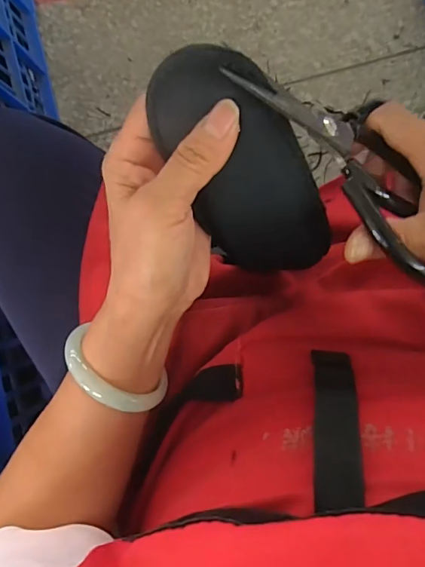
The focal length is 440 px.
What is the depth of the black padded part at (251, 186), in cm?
24.2
